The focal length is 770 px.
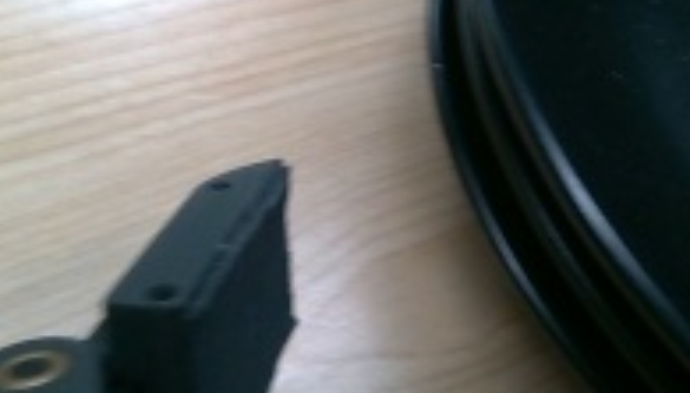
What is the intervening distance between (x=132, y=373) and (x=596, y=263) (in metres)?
0.055

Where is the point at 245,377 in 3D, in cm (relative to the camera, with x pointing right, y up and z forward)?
(-1.0, -1.9, 8.2)

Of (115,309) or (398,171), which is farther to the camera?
(398,171)

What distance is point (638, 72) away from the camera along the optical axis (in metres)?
0.155

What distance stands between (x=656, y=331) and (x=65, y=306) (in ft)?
0.311

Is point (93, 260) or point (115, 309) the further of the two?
point (93, 260)

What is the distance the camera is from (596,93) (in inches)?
5.62

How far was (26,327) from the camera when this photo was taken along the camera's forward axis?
0.429 ft

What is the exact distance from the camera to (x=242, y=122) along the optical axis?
16.0 centimetres

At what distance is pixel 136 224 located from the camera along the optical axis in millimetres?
144

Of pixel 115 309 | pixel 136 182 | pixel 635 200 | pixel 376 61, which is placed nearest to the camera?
pixel 115 309

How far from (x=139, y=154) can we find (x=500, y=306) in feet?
0.244

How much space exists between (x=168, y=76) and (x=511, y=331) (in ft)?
0.283

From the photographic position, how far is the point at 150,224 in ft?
0.473

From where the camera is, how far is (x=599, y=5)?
0.159 m

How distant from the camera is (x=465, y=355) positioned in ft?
0.452

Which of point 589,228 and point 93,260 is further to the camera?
point 93,260

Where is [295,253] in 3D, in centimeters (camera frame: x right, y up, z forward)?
(-0.9, -1.0, 14.5)

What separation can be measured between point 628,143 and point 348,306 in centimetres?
6.0

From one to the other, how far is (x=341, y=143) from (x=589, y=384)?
0.239ft

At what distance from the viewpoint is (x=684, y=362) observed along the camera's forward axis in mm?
82

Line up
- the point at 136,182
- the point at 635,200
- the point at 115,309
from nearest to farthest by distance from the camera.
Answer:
the point at 115,309 → the point at 635,200 → the point at 136,182

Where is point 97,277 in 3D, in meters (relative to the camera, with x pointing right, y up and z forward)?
(-0.041, -0.014, 0.137)
